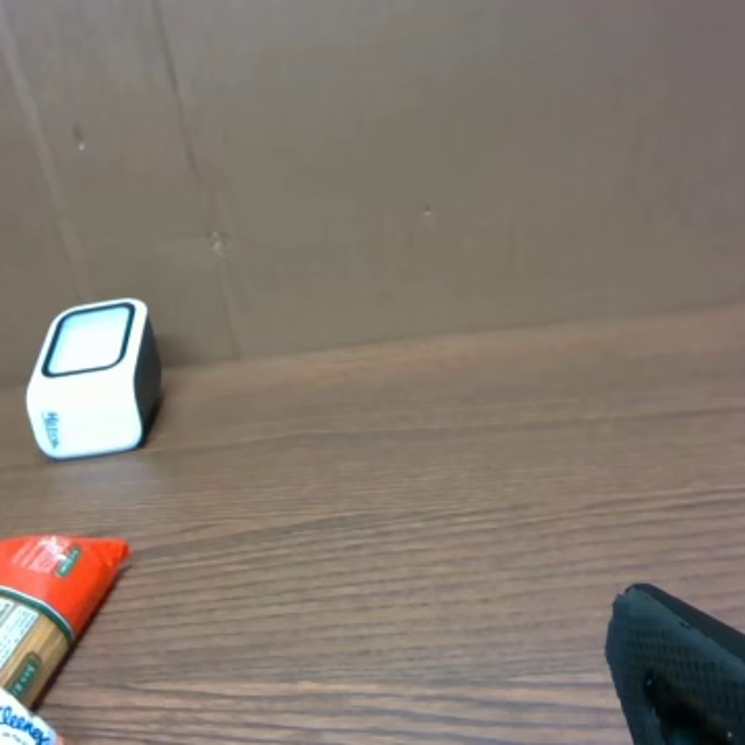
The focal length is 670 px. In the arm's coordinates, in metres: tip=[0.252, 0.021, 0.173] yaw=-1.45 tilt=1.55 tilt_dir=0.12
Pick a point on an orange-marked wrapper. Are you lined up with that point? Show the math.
Orange-marked wrapper: at (42, 576)
Where the gripper would land, going straight down: below the picture
Gap right in the picture ≈ -0.165 m
Gap up in the picture ≈ 0.201 m
Picture right, in the arm's axes = (cos(yaw), sin(yaw)) = (cos(-1.45), sin(-1.45)) = (0.121, -0.993)
Picture up, in the arm's axes = (-sin(yaw), cos(yaw)) = (0.993, 0.121)
Move = gap right * picture right + gap up * picture up = -0.165 * (0.121, -0.993) + 0.201 * (0.993, 0.121) = (0.180, 0.188) m
New position = tip + move = (0.252, 0.021) + (0.180, 0.188) = (0.432, 0.209) m
Distance to move = sqrt(0.180^2 + 0.188^2) = 0.260 m
Lined up (within 0.02 m)? 0.260 >= 0.02, so no
